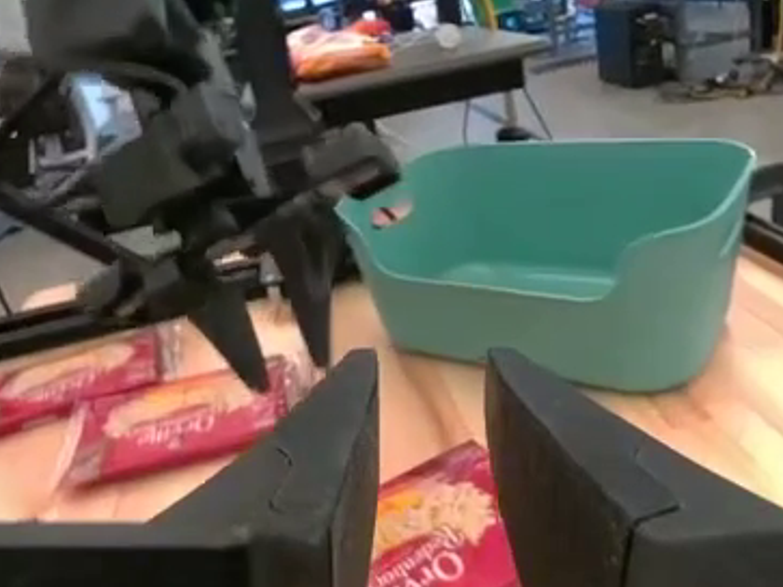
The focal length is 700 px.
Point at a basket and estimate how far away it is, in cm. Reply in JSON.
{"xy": [546, 249], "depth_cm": 61.8}
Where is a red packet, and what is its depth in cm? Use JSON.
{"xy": [29, 393], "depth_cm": 57.9}
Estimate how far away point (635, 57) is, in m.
4.51
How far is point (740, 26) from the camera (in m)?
4.25
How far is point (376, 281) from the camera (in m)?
0.51
